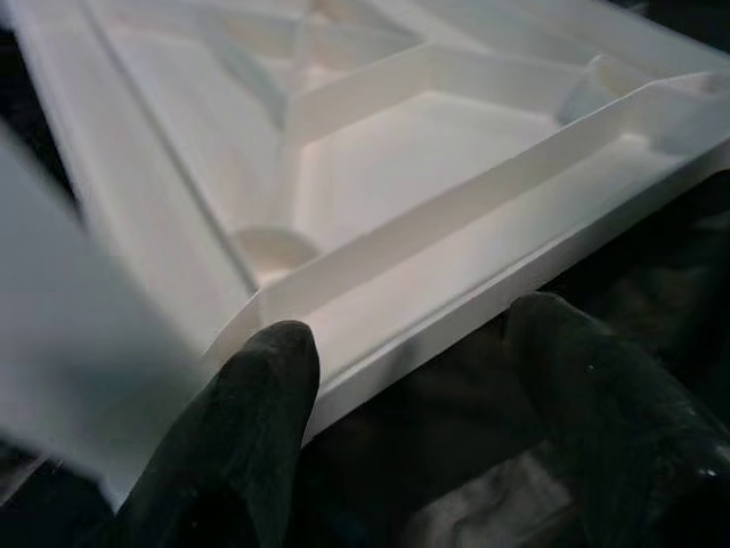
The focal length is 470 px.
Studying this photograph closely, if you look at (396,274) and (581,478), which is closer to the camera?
(581,478)

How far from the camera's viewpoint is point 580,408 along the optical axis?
0.238 ft

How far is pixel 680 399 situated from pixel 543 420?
2.8 centimetres

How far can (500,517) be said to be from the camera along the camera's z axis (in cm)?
14.6

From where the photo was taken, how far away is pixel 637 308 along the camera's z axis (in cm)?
17.6

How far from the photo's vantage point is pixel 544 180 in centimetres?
19.2

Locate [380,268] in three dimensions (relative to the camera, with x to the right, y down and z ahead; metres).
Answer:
(0.003, -0.001, 0.158)

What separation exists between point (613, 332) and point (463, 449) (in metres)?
0.091

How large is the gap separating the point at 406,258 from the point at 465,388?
49mm

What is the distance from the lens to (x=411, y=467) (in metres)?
0.151

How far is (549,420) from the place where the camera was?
0.083 m

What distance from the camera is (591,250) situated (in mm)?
182

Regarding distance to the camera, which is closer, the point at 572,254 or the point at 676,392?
the point at 676,392

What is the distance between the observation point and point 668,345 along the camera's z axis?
0.171 m

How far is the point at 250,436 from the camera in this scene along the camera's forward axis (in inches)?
2.47

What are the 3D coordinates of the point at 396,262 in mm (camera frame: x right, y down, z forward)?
(8, -3, 161)

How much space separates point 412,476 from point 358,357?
42mm

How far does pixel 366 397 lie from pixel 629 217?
0.416 feet

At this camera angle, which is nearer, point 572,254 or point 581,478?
point 581,478

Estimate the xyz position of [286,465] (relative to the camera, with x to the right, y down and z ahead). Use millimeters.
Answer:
(-14, 31, 74)

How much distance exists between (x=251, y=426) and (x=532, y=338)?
5.6 centimetres
